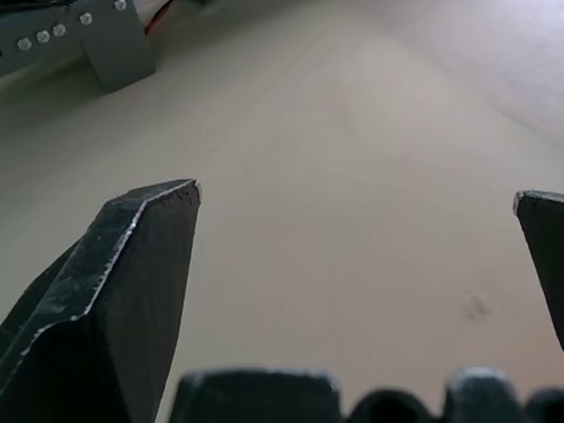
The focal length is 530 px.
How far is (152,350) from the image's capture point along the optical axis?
77 millimetres

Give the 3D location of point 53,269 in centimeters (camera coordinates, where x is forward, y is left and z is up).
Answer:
(6.8, 2.8, -0.7)

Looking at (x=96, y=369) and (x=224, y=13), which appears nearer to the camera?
(x=96, y=369)

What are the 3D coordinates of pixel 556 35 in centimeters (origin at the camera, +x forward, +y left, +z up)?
(31.9, -17.8, 11.4)

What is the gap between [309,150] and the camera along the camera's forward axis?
0.923 feet

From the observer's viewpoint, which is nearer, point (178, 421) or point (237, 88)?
point (178, 421)

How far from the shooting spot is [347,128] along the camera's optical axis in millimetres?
290

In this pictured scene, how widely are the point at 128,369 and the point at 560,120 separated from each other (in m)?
0.273

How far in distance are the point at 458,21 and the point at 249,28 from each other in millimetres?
148

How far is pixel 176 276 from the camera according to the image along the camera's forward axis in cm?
9.2

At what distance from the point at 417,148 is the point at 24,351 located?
0.240m

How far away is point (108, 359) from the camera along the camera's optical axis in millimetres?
63

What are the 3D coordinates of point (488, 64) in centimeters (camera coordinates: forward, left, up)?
(31.0, -12.8, 9.1)

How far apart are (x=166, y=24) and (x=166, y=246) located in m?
0.347

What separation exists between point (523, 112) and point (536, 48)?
6.5 centimetres

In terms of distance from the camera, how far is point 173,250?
90 millimetres

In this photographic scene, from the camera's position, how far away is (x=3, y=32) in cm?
28.9

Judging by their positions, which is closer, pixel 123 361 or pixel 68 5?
pixel 123 361

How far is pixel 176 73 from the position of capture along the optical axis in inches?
13.79

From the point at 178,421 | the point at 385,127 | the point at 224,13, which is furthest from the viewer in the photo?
the point at 224,13

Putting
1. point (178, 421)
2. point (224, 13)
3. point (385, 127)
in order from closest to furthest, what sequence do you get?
point (178, 421) → point (385, 127) → point (224, 13)

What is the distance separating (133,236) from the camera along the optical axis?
0.072 metres
